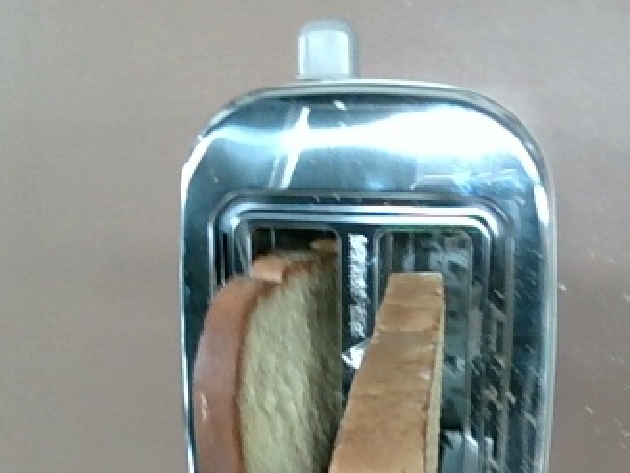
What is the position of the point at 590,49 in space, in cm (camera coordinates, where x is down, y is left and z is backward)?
(-11.0, -16.2, -43.0)

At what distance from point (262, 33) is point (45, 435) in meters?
0.314

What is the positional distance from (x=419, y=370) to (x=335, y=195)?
133 millimetres

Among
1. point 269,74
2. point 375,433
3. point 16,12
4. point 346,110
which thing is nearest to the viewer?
point 375,433

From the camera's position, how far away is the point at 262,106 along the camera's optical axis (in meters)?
0.293

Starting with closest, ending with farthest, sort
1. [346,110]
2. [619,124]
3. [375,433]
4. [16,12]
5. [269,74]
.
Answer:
[375,433]
[346,110]
[619,124]
[269,74]
[16,12]

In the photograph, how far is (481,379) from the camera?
0.285 m

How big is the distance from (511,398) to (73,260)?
0.338m

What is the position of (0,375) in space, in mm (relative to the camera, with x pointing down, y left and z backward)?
(98, 216, -544)

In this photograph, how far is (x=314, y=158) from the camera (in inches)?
11.33

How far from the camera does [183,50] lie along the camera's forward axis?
48.7cm

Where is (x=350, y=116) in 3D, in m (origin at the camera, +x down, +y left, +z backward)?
(-0.044, -0.014, -0.284)

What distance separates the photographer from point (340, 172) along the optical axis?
11.25 inches

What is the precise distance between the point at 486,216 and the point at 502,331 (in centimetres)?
4.5

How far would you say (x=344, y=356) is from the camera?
0.298 meters

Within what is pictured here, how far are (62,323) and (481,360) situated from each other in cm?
33.8

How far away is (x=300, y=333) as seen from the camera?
11.83 inches

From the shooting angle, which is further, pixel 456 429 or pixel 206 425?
pixel 456 429

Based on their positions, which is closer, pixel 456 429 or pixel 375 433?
pixel 375 433

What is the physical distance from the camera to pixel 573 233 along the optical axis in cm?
44.2

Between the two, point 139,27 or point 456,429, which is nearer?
point 456,429

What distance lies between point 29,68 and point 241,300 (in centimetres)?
31.3

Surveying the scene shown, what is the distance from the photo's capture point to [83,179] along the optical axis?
51.2 cm
